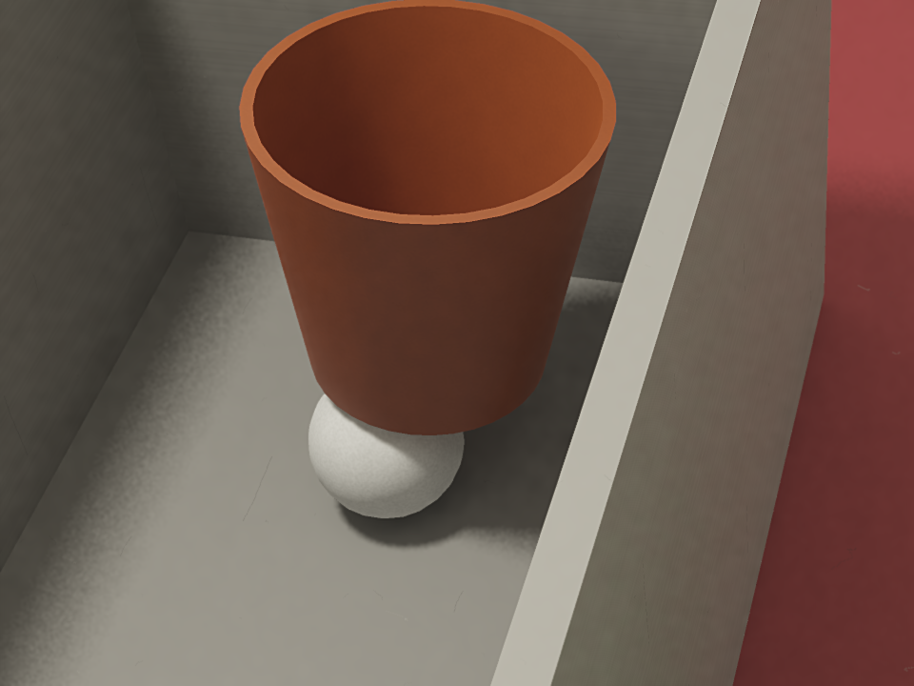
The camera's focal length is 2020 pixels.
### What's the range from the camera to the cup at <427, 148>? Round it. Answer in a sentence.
The cup at <427, 148> sits 20 in from the camera.

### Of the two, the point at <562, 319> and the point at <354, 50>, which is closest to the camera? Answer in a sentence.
Comparing the point at <562, 319> with the point at <354, 50>, the nearer to the camera is the point at <354, 50>.

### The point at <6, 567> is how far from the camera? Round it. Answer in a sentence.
From the lens, the point at <6, 567> is about 21 in away.

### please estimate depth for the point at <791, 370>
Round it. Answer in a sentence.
The point at <791, 370> has a depth from the camera of 20 in.

